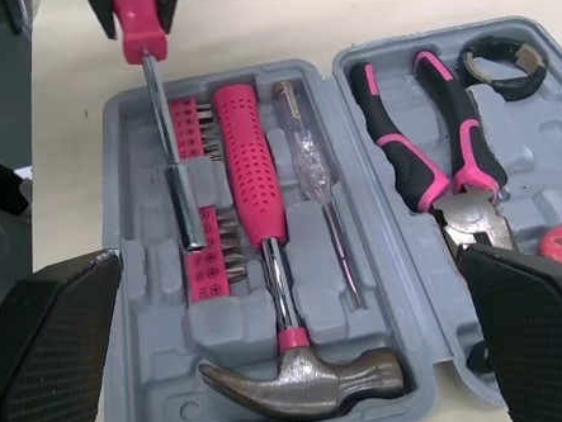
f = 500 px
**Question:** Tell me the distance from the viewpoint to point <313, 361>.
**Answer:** 0.188 m

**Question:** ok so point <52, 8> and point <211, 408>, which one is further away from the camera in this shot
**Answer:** point <52, 8>

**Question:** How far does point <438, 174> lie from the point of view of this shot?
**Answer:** 0.230 m

